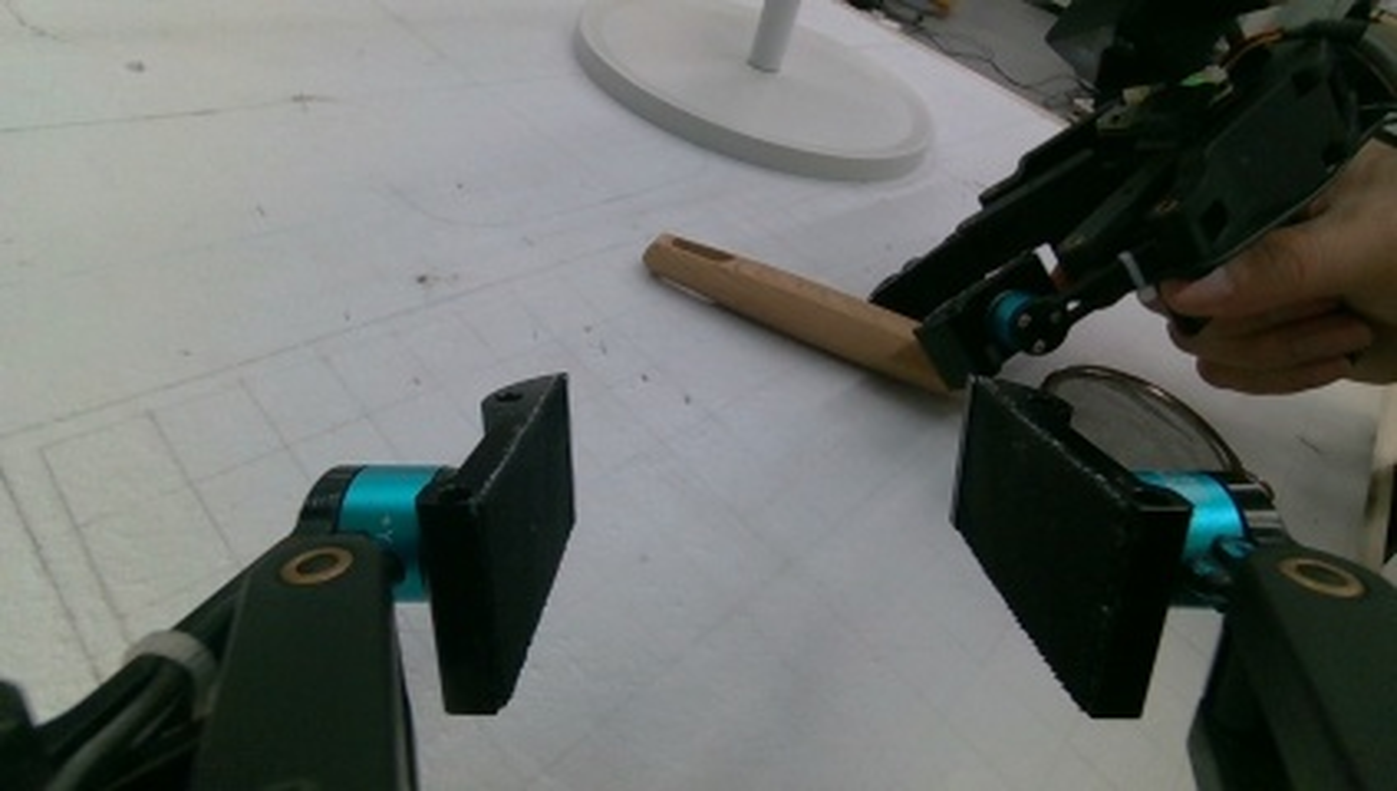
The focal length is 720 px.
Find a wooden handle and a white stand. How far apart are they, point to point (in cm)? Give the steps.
Wooden handle: pixel (782, 301), depth ≈ 24.1 cm
White stand: pixel (779, 100), depth ≈ 37.6 cm
Gap across the image ≈ 12.5 cm
Depth gap = 37.6 - 24.1 = 13.5 cm
Distance = √(gap across the image² + depth gap²) = √(12.5² + 13.5²) = 18.4 cm
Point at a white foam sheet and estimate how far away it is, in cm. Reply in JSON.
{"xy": [337, 199], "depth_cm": 23.8}
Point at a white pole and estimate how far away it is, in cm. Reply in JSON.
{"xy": [772, 44], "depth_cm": 39.3}
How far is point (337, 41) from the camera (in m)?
0.318
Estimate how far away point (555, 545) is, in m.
0.100
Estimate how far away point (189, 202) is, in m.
0.218
